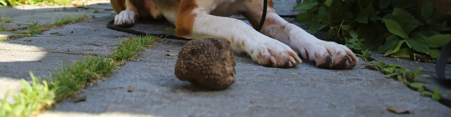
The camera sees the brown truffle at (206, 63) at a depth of 0.456 metres.
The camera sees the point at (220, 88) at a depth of 0.465 metres.
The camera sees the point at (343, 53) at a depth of 0.595 metres.
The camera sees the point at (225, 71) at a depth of 0.462 metres.
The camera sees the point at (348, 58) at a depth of 0.587 metres.
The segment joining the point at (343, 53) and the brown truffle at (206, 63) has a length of 0.242 metres.
